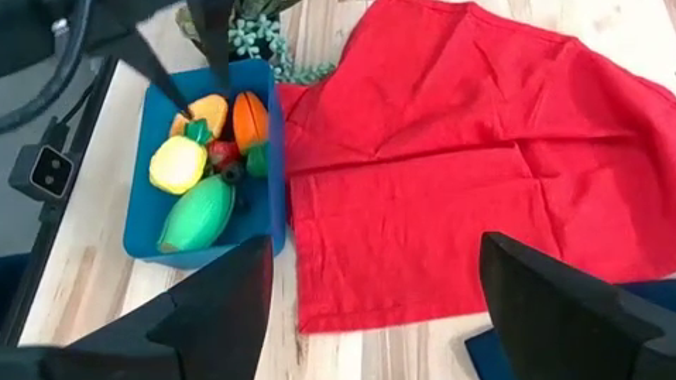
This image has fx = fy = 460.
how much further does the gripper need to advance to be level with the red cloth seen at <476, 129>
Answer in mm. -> 320 mm
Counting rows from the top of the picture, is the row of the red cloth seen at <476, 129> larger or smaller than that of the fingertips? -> smaller
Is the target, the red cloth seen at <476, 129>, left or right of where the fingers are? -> right
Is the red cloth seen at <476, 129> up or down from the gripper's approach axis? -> down
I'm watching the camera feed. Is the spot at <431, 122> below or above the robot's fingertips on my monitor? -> above
